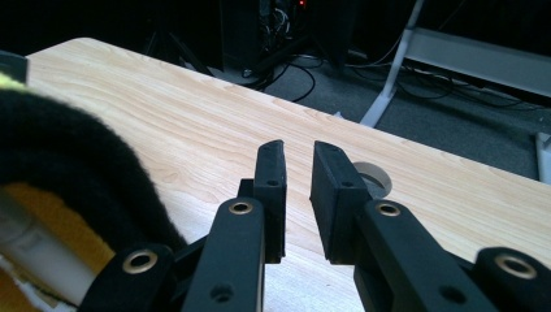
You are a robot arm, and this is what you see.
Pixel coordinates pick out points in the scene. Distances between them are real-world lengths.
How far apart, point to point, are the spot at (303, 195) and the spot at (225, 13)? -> 136 cm
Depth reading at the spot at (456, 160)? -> 30 cm
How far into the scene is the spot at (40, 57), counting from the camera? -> 45 cm
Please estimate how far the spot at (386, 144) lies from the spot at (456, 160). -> 7 cm
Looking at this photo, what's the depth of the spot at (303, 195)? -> 26 cm
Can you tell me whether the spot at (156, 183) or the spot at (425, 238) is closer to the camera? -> the spot at (425, 238)
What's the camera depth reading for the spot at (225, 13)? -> 138 cm
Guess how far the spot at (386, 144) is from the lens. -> 32 cm
